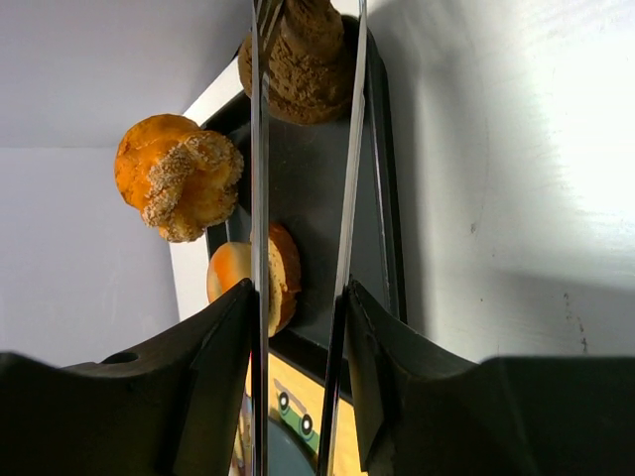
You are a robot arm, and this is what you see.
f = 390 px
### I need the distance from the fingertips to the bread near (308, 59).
12.7 cm

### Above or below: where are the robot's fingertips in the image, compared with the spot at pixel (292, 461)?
above

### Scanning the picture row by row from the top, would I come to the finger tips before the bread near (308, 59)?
no

